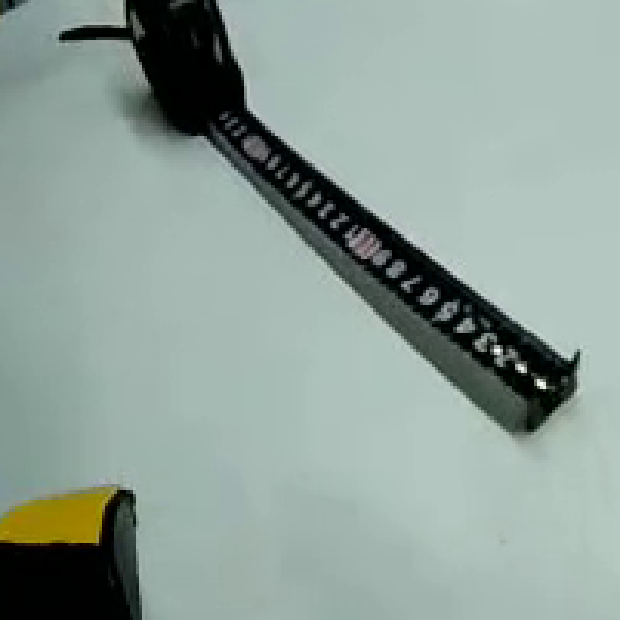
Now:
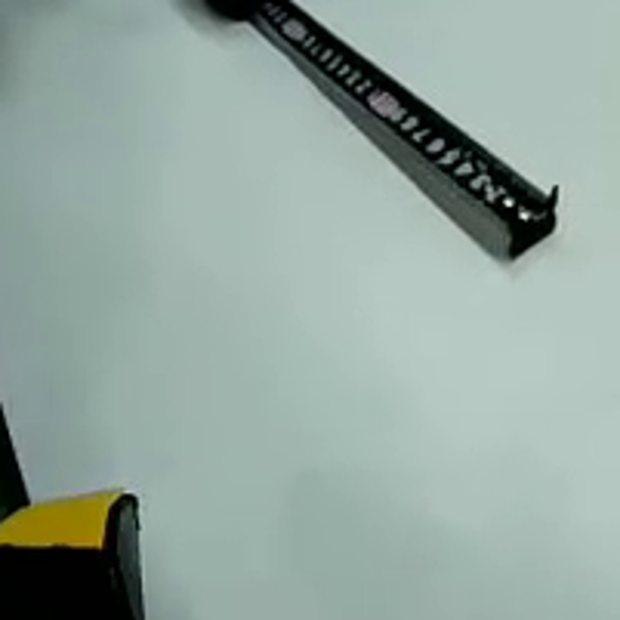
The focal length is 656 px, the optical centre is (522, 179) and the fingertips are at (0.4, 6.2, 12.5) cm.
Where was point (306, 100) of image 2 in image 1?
[274, 233]
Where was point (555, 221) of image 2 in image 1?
[575, 386]
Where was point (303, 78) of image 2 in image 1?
[268, 207]
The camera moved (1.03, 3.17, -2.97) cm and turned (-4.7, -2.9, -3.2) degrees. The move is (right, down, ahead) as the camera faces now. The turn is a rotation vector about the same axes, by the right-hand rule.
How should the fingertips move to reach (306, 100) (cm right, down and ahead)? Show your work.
Same point in image 1: (274, 233)
Lens distortion: too large to triangulate
Depth by eye: about 30.3 cm
Right of the camera: about -10.4 cm
Down from the camera: about -3.8 cm
From the fingertips = (right, down, depth) - fingertips = (-10.4, -3.8, 30.3) - (0.4, 6.2, 12.5) = (-10.8, -10.0, 17.8) cm
Is that point where the fingertips would close? no
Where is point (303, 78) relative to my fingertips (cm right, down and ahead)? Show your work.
Same point in image 1: (268, 207)
Lens distortion: too large to triangulate
Depth by eye: about 31.6 cm
Right of the camera: about -11.1 cm
Down from the camera: about -5.1 cm
From the fingertips = (right, down, depth) - fingertips = (-11.1, -5.1, 31.6) - (0.4, 6.2, 12.5) = (-11.5, -11.3, 19.1) cm
Is that point where the fingertips would close? no
